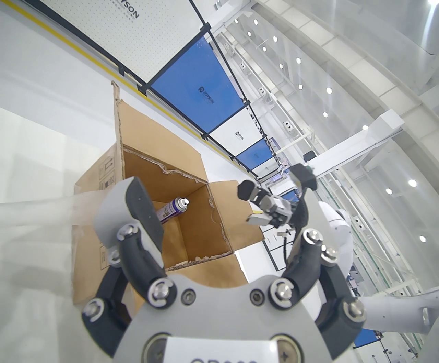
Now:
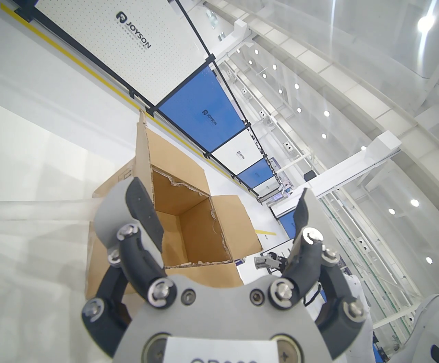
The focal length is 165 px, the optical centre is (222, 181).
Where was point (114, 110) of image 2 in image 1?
[102, 89]
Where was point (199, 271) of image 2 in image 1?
[198, 269]
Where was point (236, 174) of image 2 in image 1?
[235, 156]
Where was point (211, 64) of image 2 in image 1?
[207, 35]
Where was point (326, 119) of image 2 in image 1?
[328, 96]
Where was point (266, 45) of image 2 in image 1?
[266, 14]
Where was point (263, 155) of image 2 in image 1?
[263, 135]
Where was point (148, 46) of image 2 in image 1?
[136, 15]
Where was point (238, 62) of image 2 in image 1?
[236, 33]
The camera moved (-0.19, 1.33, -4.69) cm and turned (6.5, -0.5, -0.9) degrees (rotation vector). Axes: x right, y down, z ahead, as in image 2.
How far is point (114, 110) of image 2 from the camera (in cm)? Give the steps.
Same point in image 1: (102, 89)
Lens distortion: too large to triangulate
Estimated depth ~ 169.7 cm
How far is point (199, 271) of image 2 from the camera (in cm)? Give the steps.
Same point in image 1: (198, 269)
Lens distortion: small
With the camera's turn undone = (198, 269) rotated by (-6.5, 0.5, 0.9) degrees = (196, 294)
Parallax in y = 294 - 271 = 23 px
Pixels from centre = 294 - 181 = 113 px
Depth = (focal length * move down - pixels from centre * move ahead) / parallax = (165 * 1.33 - 113 * (-4.69)) / 23 = (219.45 - (-529.97)) / 23 = 749.42 / 23 = 32.6 cm
